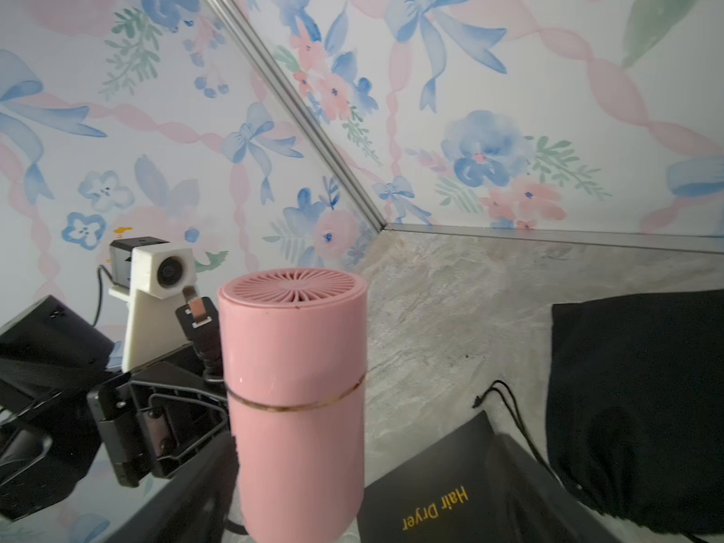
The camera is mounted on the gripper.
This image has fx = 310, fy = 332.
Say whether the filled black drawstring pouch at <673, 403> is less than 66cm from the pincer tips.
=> Yes.
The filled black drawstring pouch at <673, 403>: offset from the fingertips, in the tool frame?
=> Right by 24.7cm, down by 11.0cm, forward by 11.8cm.
